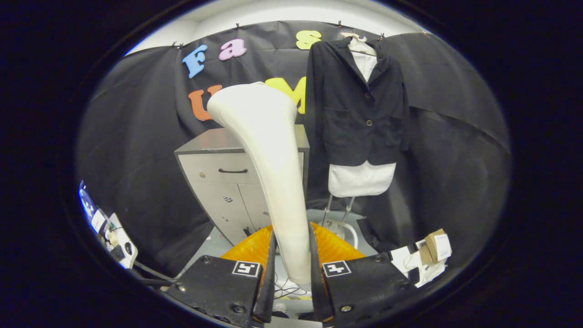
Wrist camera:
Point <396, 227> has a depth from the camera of 89.1 cm.
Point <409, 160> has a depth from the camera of 75.8 cm.
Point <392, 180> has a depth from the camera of 97.5 cm.
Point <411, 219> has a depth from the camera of 73.7 cm.
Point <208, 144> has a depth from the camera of 49.2 cm.
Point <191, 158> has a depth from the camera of 46.4 cm.
